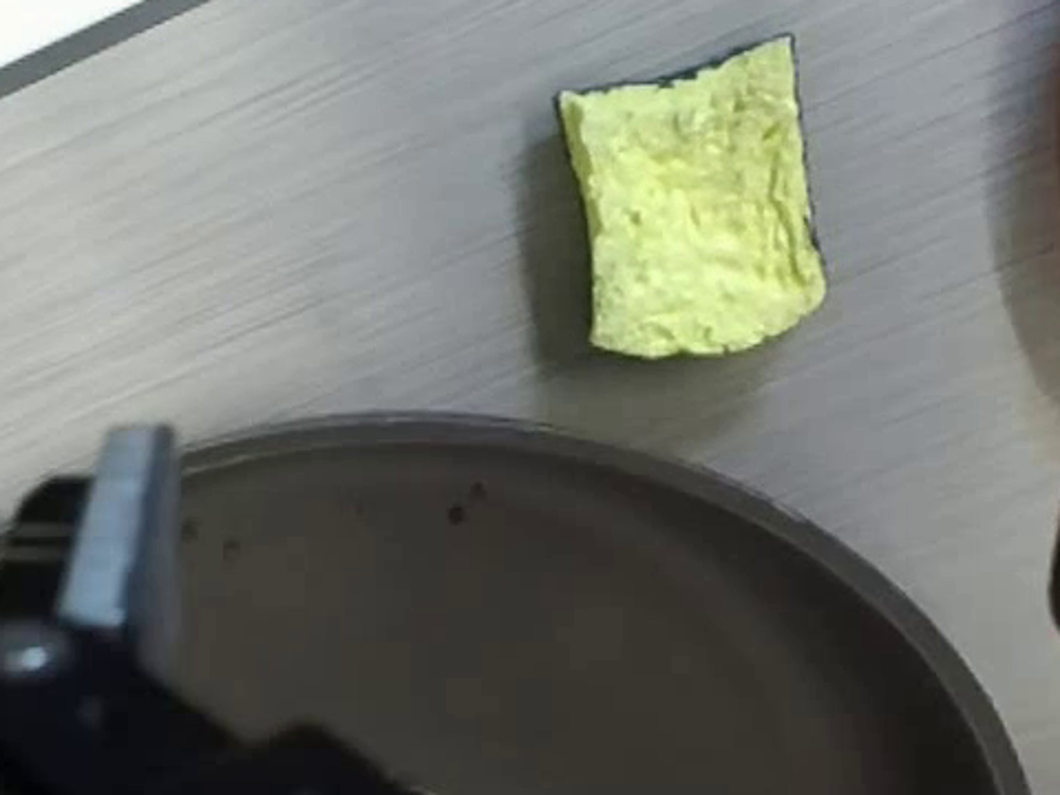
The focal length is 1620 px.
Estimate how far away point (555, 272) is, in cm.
38.3
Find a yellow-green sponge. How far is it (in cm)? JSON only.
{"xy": [690, 208], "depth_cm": 36.4}
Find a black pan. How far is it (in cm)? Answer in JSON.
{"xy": [528, 595], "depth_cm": 41.2}
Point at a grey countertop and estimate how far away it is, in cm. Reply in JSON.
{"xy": [261, 153], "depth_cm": 37.1}
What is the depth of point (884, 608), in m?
0.369
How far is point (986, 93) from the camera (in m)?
0.368
